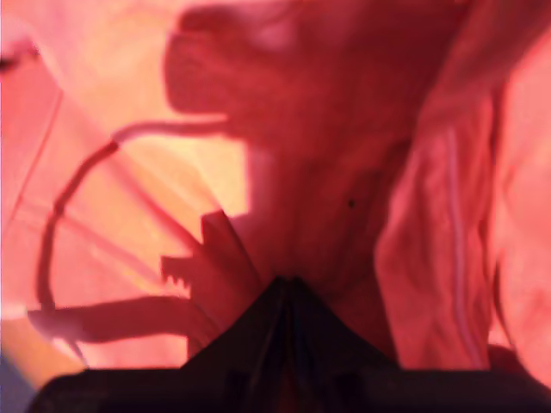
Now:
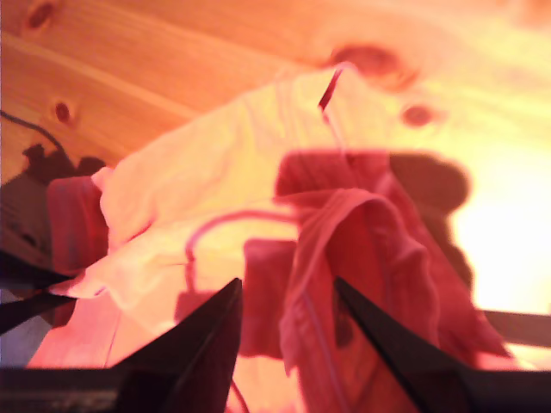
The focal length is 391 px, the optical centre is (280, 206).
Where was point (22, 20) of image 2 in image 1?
out of view
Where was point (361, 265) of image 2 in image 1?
out of view
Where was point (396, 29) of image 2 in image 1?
out of view
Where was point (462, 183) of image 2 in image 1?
out of view
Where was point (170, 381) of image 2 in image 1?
on the gripper
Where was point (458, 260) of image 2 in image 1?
out of view
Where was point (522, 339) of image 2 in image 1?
out of view
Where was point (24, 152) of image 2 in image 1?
out of view
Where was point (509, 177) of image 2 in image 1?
out of view
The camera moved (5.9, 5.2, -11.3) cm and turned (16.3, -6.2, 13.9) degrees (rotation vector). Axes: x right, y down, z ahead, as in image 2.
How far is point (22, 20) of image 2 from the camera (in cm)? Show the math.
Same point in image 1: out of view, so can't triangulate
Depth ≈ 31.2 cm
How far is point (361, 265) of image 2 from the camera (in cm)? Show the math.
Same point in image 1: out of view, so can't triangulate
Depth ≈ 18.5 cm
